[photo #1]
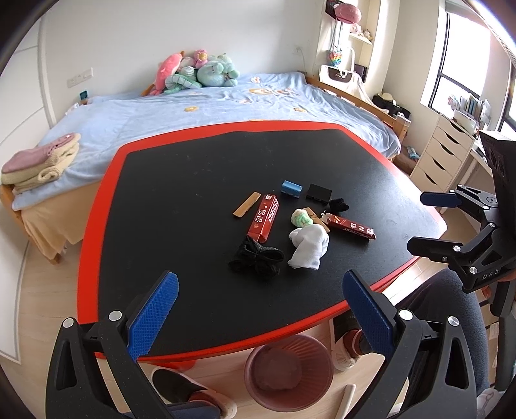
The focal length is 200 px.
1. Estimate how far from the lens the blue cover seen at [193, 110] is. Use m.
Around 0.767 m.
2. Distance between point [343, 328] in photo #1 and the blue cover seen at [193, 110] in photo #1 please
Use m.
Around 1.049 m.
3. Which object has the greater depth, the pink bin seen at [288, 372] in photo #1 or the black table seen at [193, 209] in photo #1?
The pink bin.
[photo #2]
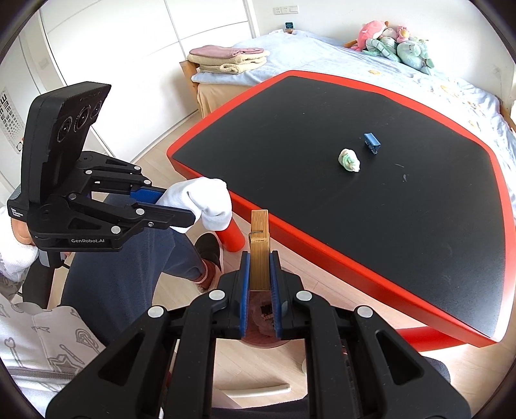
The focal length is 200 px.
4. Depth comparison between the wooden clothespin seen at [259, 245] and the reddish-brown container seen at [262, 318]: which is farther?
The reddish-brown container.
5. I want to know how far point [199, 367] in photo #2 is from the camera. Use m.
Around 0.042 m.
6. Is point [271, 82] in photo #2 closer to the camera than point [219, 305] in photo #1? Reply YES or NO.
NO.
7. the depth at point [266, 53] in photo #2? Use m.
Around 0.758 m.
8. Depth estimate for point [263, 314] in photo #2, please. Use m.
Around 0.562 m.
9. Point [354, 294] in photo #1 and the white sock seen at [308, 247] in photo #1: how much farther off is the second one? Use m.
Around 0.121 m.
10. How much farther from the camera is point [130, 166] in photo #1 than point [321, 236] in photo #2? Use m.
0.145 m.
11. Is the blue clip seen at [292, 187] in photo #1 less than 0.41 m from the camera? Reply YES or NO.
YES.
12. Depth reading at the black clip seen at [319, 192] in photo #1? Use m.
Around 0.324 m.
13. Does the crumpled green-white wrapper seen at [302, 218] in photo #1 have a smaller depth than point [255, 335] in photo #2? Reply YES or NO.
YES.
